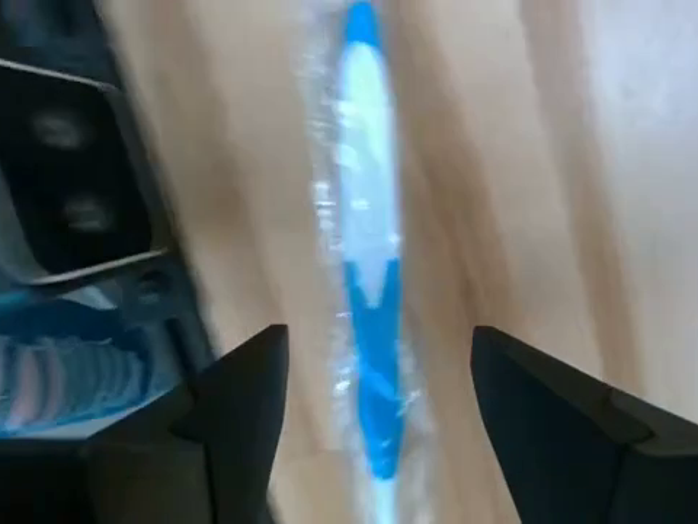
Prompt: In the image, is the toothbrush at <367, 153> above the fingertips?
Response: yes

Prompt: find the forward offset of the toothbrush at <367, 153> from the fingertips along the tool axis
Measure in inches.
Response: around 0.5 inches

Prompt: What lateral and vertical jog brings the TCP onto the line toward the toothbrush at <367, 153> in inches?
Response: 0.1 inches to the left; 1.6 inches up

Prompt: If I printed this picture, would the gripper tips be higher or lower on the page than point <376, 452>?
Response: higher

